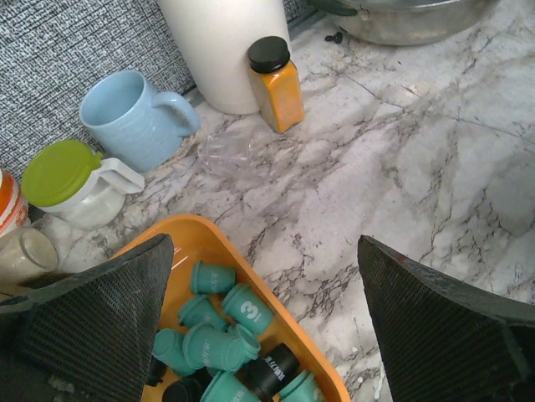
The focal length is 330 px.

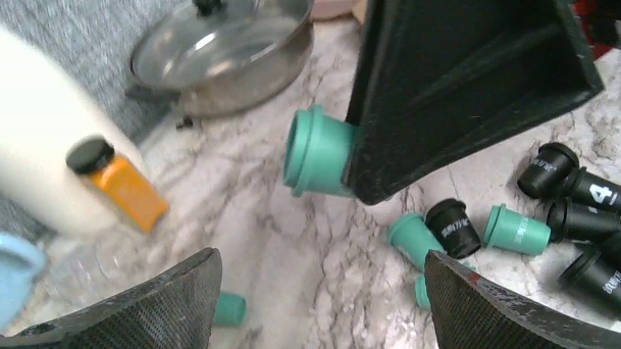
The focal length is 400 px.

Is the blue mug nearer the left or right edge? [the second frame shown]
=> left
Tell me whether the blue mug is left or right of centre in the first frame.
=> left
